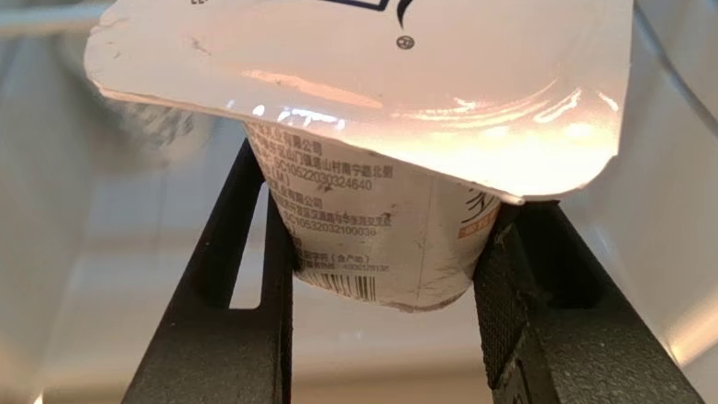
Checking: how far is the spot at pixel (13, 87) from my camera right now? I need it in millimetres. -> 269 mm.
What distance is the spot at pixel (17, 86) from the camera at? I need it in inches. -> 10.7 in.
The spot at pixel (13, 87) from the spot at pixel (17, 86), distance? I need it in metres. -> 0.003 m.
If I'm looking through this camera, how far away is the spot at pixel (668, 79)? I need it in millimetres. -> 248 mm.
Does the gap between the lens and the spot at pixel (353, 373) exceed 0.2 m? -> Yes.
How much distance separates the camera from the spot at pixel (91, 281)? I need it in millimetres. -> 325 mm.
